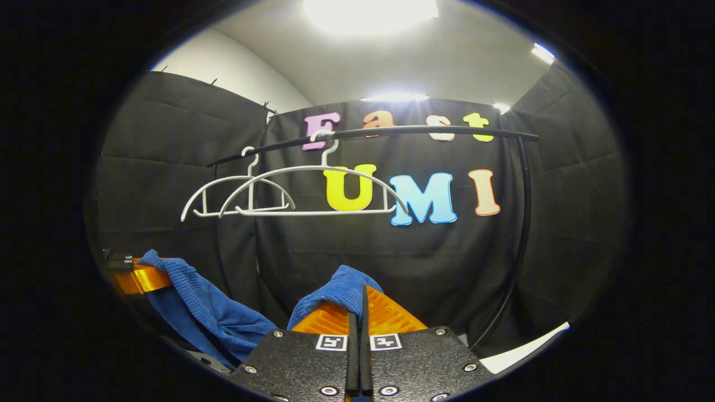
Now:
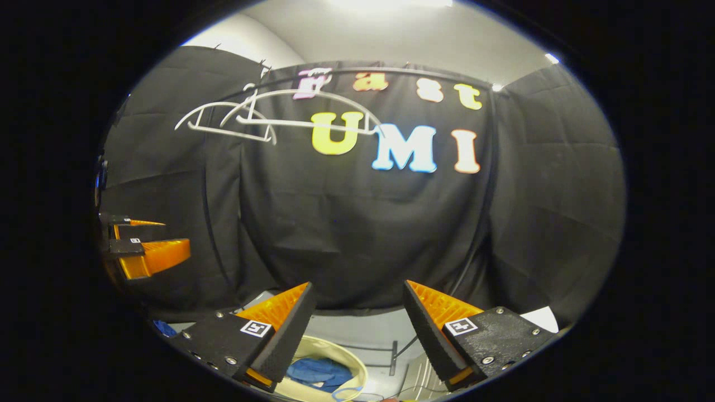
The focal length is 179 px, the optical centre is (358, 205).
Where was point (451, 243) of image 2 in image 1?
[476, 287]
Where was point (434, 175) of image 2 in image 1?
[455, 224]
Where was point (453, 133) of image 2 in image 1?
[470, 174]
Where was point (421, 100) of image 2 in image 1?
[433, 141]
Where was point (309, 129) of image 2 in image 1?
[322, 185]
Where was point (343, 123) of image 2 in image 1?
[356, 177]
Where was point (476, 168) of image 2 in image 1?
[496, 209]
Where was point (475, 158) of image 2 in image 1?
[494, 198]
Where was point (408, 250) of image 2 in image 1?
[433, 302]
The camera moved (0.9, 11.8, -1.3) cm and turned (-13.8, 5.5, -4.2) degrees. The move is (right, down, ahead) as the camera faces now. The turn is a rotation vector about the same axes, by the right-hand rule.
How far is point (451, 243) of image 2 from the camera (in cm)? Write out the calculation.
Same point in image 1: (476, 287)
Lens distortion: too large to triangulate
Depth by eye: about 94.4 cm
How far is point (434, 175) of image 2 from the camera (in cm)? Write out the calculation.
Same point in image 1: (455, 224)
Lens distortion: too large to triangulate
Depth by eye: about 89.4 cm
